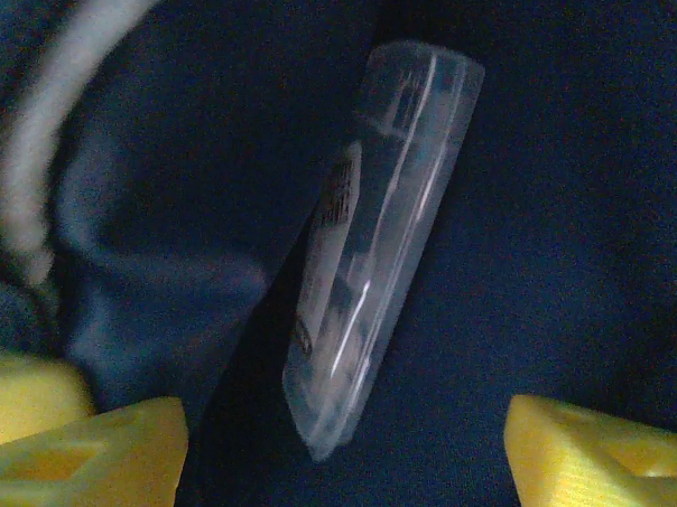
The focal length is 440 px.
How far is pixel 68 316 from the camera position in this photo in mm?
86

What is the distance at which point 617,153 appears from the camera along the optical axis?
0.347ft

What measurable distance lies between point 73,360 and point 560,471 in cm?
9.1

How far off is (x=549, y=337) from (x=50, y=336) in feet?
0.380

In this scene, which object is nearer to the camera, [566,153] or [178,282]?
[178,282]

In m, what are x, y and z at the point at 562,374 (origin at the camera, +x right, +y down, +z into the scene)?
(0.057, 0.031, 0.111)

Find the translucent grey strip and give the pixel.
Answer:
(378, 242)

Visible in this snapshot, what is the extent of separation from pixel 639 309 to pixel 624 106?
0.048 meters

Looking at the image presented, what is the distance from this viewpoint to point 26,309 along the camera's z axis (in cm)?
8.3

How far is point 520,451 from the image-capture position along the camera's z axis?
86 millimetres

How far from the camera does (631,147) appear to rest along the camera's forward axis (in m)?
0.104

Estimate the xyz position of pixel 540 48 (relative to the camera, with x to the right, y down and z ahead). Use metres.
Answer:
(0.055, -0.056, 0.119)

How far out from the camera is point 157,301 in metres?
0.090

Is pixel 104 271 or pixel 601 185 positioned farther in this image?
pixel 601 185

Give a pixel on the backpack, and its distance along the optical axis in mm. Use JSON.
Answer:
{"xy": [562, 207], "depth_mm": 115}

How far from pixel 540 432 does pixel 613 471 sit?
0.68 inches

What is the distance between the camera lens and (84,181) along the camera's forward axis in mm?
74

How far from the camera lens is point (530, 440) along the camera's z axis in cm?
8.2

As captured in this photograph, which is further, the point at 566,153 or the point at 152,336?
the point at 566,153
